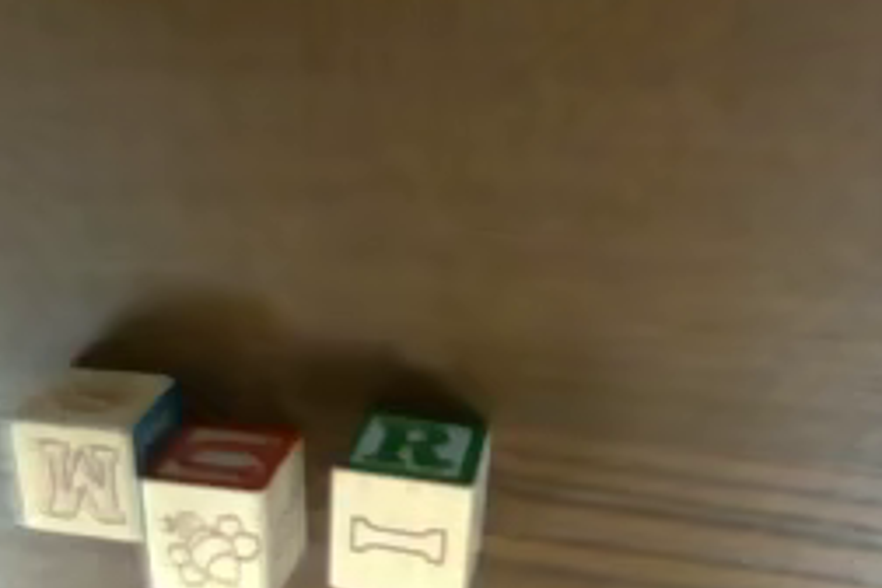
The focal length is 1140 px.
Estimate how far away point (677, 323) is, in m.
0.233
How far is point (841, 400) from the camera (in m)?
0.229
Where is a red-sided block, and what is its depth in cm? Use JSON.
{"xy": [211, 456], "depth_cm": 25.8}
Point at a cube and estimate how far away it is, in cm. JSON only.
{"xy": [414, 474], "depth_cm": 23.3}
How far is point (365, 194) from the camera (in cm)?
24.0
